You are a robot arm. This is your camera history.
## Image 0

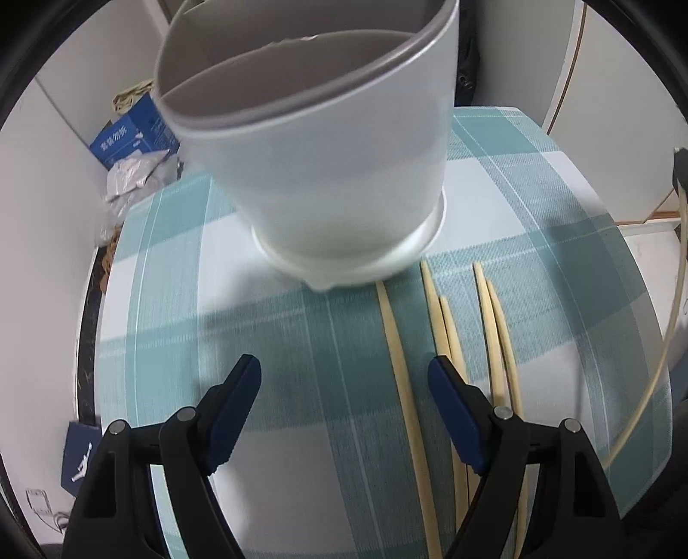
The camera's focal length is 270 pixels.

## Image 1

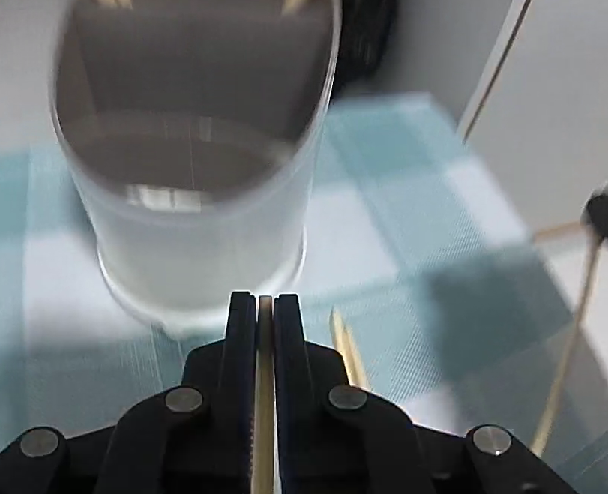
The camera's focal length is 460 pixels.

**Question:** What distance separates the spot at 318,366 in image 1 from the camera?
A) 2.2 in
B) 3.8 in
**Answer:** B

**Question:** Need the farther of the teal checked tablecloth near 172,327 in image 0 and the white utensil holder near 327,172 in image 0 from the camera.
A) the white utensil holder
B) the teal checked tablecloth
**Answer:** B

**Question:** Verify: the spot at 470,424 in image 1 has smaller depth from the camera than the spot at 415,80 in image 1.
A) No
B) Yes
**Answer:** B

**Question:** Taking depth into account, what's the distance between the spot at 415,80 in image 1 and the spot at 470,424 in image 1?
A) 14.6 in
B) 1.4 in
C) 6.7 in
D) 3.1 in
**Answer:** A

